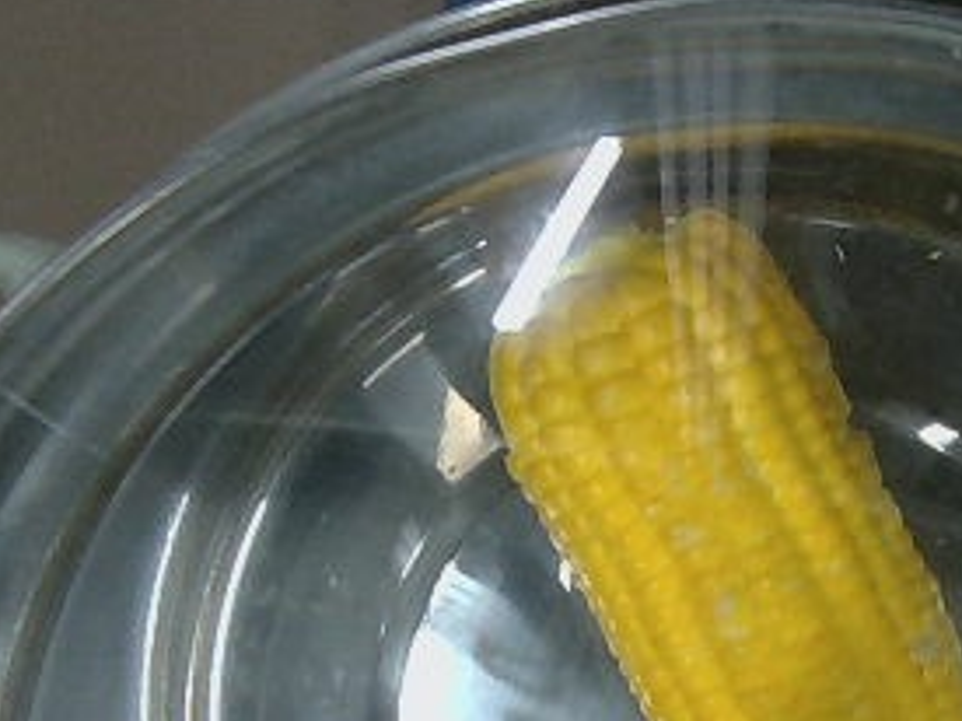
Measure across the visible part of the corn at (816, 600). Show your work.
Real size ≈ 4.7 cm
Edges: (633, 685), (916, 555)
Size in the image = sqrt((916 - 633)^2 + (685 - 555)^2) = 311 px
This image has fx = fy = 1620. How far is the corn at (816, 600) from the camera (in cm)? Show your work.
Depth = focal length * real size / size in the image = 1620 * 4.7 / 311 = 24.5 cm
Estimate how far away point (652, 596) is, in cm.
23.7
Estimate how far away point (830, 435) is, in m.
0.23
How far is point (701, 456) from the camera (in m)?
0.23
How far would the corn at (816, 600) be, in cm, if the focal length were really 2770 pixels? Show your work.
Depth = focal length * real size / size in the image = 2770 * 4.7 / 311 = 41.9 cm
